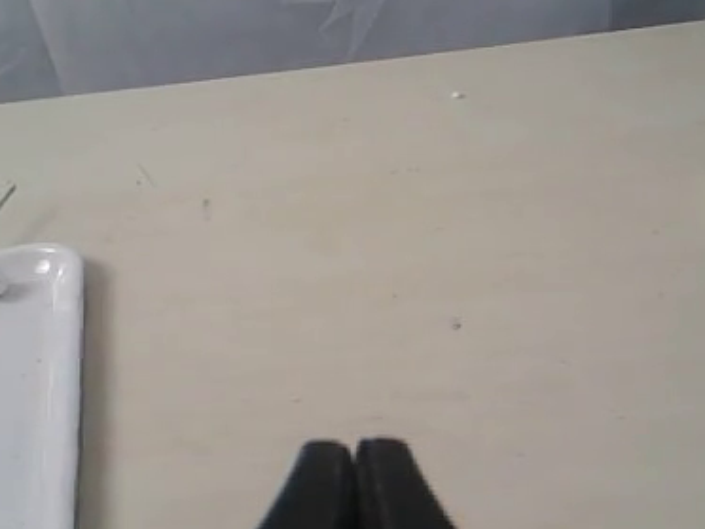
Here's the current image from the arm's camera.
Operator: Pixel [700, 499] vs pixel [332, 194]: is the first one nearer the camera? Return a boolean.
Robot: True
Operator: What distance is pixel [135, 507] from the camera at? Measure in m.
Robot: Around 0.354 metres
Operator: So which is further, pixel [342, 467] or pixel [82, 520]?
Robot: Pixel [82, 520]
Operator: I'd like the distance from the camera to pixel [105, 495]. Measure in m.
Robot: Around 0.360 metres
Operator: 0.5 metres: is pixel [578, 71] farther than that from the camera? Return a boolean.
Robot: True
Operator: Checking: how far is pixel [135, 507] from pixel [332, 194]? Measure in m.
Robot: Around 0.233 metres
